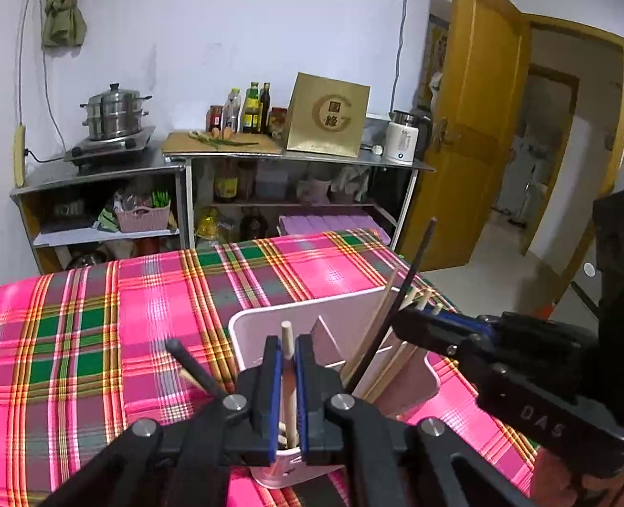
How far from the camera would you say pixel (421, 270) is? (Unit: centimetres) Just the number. 183.1
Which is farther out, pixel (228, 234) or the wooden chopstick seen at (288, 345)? pixel (228, 234)
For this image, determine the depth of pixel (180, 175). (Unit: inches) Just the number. 37.3
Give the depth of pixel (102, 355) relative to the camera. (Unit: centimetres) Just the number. 26.9
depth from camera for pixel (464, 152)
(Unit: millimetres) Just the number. 1440
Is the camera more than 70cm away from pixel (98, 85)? yes
